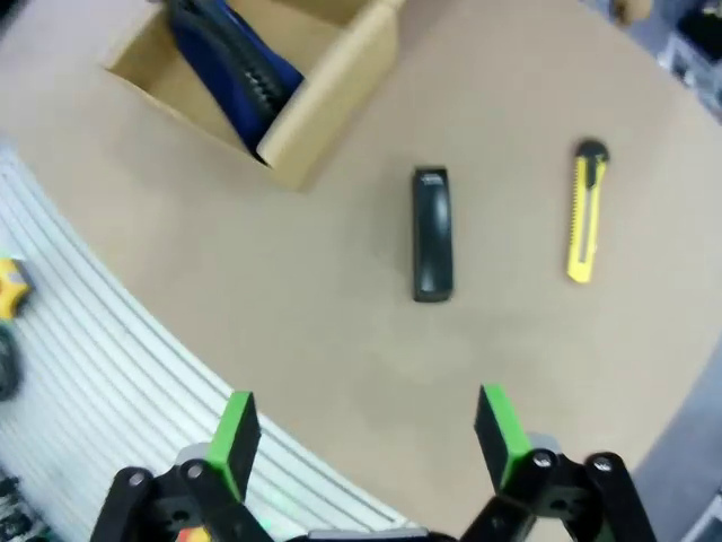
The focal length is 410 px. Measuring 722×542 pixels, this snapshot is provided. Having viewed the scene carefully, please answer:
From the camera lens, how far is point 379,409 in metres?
0.379

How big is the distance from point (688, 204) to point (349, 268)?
394 millimetres

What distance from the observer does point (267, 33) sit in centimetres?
39.2

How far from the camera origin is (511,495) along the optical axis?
0.088 meters

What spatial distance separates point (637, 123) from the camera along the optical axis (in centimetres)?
36.2

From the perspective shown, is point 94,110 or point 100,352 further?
point 100,352

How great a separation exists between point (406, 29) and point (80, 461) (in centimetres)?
80.5

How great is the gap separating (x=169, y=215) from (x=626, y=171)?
0.488m

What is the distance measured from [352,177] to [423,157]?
7.1cm

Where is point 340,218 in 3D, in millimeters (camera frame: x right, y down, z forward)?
(-21, -58, 382)

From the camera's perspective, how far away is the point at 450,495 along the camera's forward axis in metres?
0.375

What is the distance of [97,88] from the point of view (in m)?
0.411

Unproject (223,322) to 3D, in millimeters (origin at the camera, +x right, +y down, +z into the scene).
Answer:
(-137, 42, 389)

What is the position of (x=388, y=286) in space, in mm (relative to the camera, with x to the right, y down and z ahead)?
(25, 6, 379)

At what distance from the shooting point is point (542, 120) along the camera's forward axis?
0.370 meters

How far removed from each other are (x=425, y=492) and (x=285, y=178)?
1.095 ft

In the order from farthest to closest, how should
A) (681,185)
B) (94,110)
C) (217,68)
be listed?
(94,110) > (681,185) > (217,68)

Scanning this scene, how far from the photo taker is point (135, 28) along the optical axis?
32.3cm

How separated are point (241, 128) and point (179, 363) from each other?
352 mm

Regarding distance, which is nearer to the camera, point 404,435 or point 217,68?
point 217,68

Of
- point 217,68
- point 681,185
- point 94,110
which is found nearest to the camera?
point 217,68

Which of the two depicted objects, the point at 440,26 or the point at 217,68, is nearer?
the point at 217,68

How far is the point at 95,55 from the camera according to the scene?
0.415m
